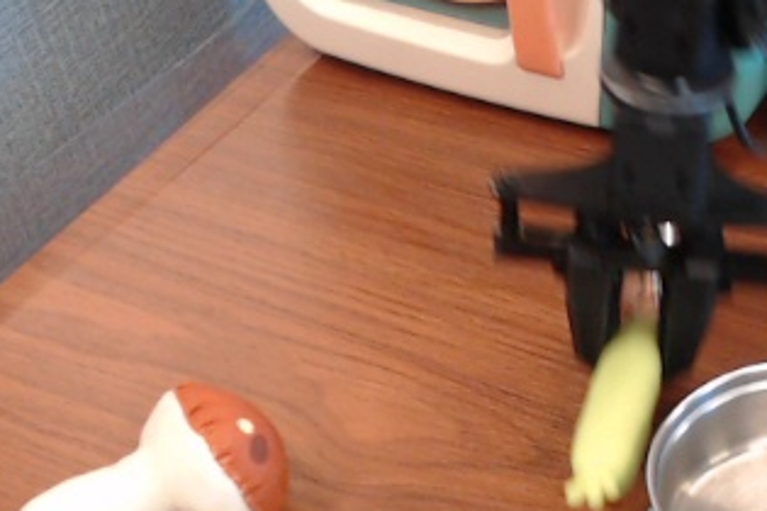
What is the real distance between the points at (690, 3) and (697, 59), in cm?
1.6
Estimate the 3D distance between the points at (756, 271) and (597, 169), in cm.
5.9
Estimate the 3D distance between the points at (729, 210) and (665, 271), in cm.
3.1
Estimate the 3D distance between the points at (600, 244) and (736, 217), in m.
0.04
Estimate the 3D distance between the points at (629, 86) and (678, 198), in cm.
4.2
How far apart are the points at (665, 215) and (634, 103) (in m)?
0.04
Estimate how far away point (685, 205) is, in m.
0.45
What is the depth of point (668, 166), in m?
0.44
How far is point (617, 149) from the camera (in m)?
0.43
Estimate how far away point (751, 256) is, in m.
0.47
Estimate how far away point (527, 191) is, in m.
0.46
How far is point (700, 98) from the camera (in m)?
0.41
